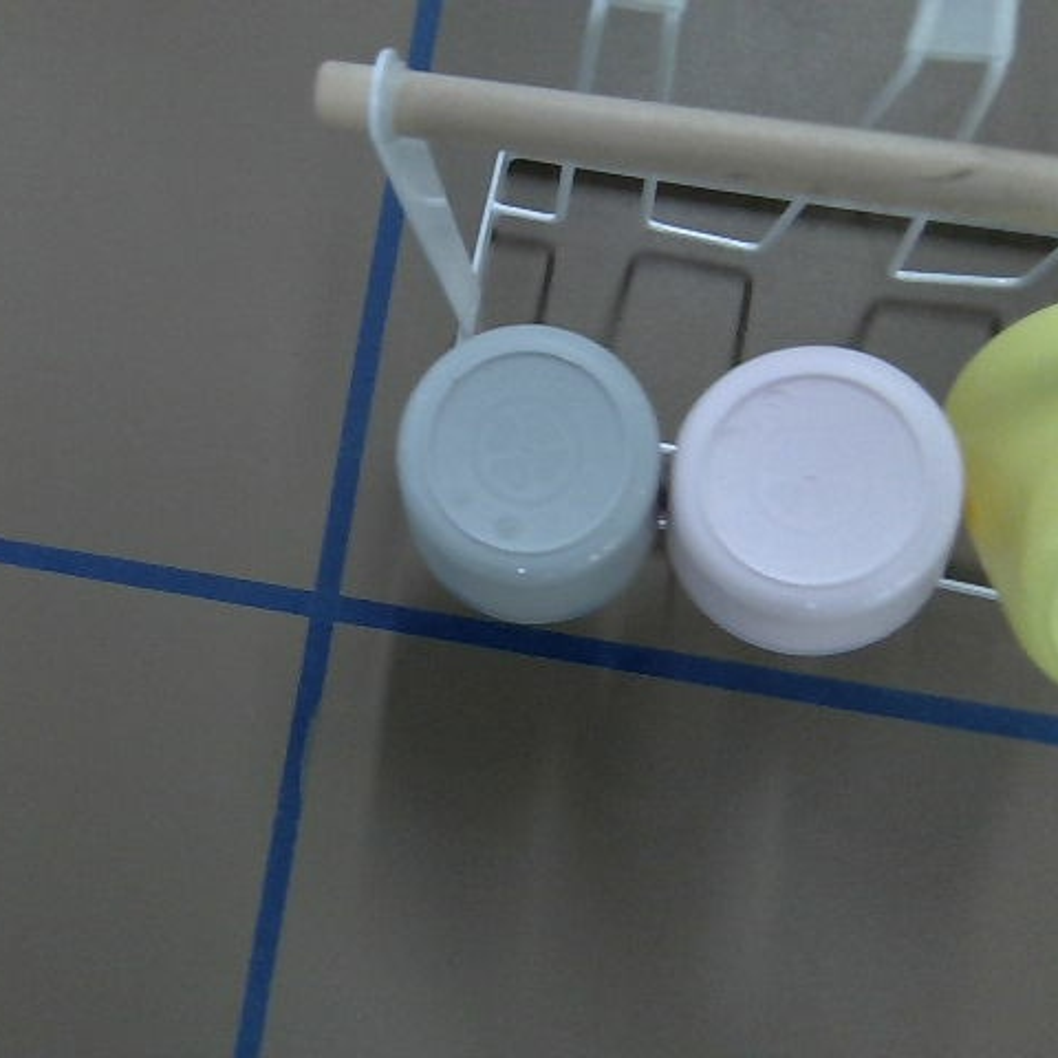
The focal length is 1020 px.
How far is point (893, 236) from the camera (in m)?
0.363
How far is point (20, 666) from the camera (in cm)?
40.4
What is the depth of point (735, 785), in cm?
35.6
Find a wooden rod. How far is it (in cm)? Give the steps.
Pixel: (715, 148)
Opposite edges: (761, 193), (771, 119)
Apparent size = sqrt((771 - 761)^2 + (193 - 119)^2) = 75 px
Physical size: about 1.4 cm
Depth = focal length * physical size / apparent size = 1020 * 1.4 / 75 = 19.0 cm
